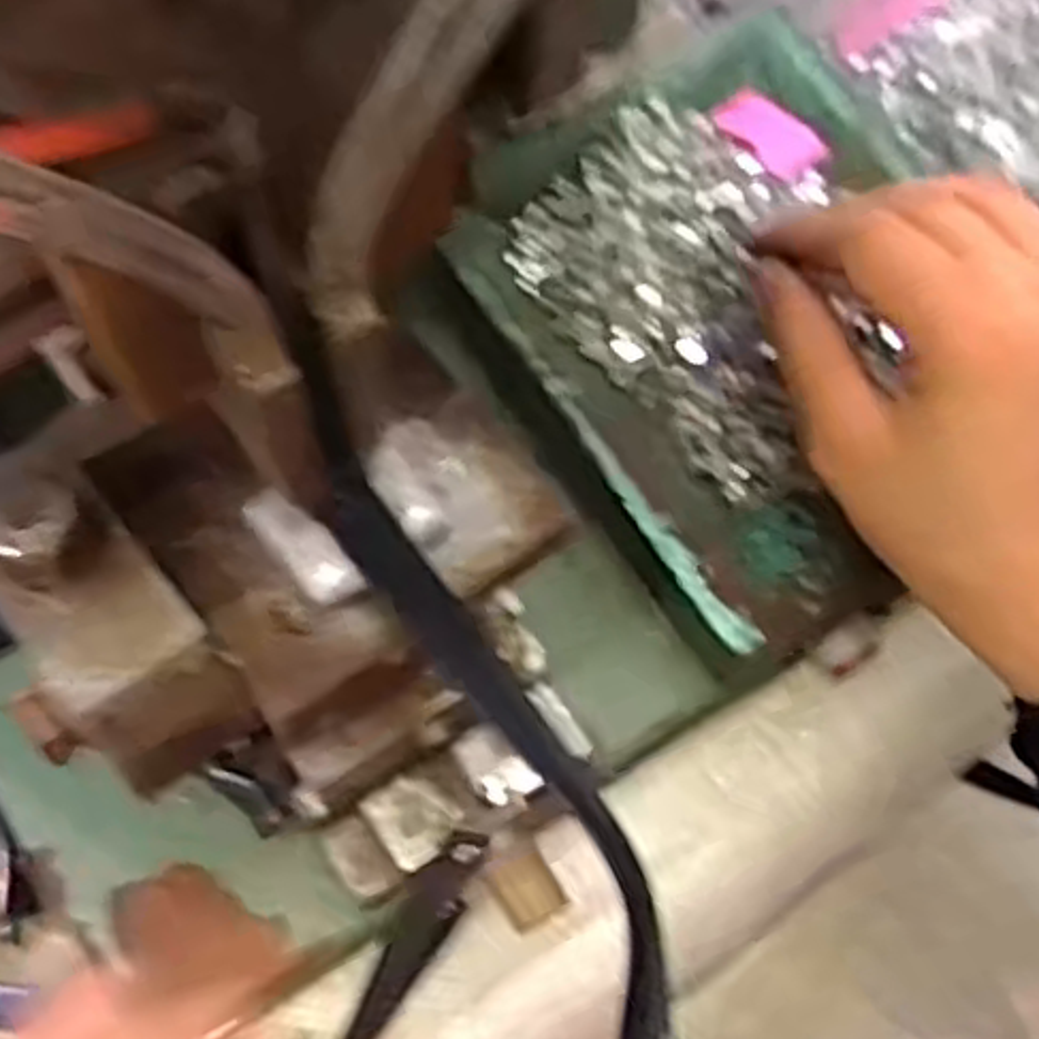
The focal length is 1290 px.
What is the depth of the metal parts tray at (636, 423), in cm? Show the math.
Endpoints: (730, 25), (730, 684)
Actual span ≈ 22.9 cm
Span in the image = 684 - 25 = 659 px
Distance from the camera = focal length × actual span / span in the image = 1290 × 22.9 / 659 = 44.8 cm
